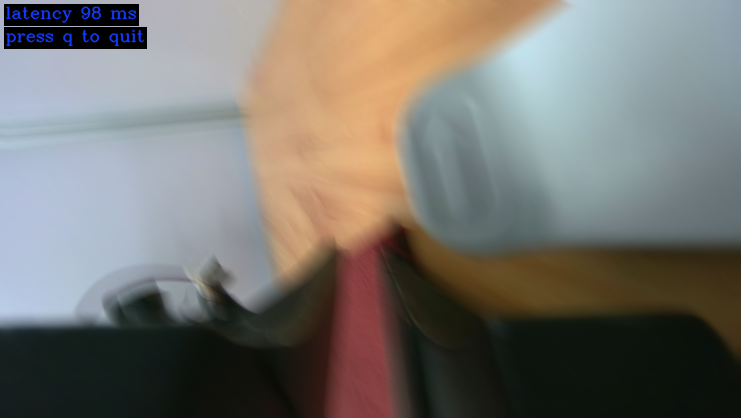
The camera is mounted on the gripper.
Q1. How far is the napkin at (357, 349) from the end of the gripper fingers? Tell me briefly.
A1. It's 6.0 cm.

